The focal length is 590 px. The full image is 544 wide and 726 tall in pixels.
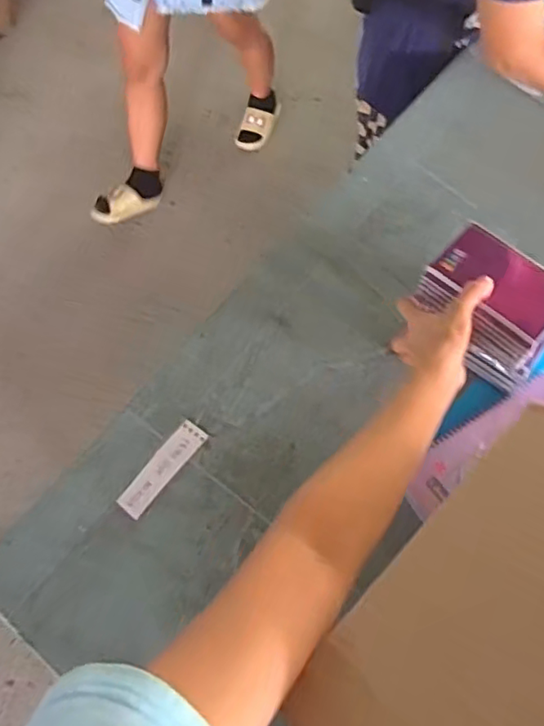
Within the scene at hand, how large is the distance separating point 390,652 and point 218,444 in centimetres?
35.4

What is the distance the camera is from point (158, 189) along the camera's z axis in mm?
2044

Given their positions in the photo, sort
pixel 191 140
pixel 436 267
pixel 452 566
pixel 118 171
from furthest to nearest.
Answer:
pixel 118 171 > pixel 191 140 > pixel 436 267 > pixel 452 566

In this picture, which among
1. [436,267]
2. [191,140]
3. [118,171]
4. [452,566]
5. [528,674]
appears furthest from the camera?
[118,171]

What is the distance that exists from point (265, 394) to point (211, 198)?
1.685 m

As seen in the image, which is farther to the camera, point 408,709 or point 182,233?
point 182,233

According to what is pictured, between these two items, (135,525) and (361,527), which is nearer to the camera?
(361,527)

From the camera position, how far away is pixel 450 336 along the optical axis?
1.787 ft

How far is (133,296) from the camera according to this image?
2.307 meters

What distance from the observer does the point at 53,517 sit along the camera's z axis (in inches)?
25.48

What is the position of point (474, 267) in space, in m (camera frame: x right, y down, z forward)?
(0.213, -0.101, 0.605)

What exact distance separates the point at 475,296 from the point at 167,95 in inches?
64.82

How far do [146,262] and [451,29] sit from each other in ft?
5.062

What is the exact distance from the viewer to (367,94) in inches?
42.00

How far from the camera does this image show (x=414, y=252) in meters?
0.767

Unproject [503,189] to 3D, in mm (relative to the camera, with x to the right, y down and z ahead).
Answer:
(314, -235, 776)

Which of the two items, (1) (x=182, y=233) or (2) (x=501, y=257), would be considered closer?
(2) (x=501, y=257)

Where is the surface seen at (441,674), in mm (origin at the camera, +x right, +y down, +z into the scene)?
(93, 171, 325)

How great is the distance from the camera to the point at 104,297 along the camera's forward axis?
2312mm

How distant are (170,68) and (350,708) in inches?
76.44

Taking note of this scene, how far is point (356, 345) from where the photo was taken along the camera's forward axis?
69.7 cm

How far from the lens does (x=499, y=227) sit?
76.6 centimetres

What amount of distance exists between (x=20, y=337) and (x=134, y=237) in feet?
1.983
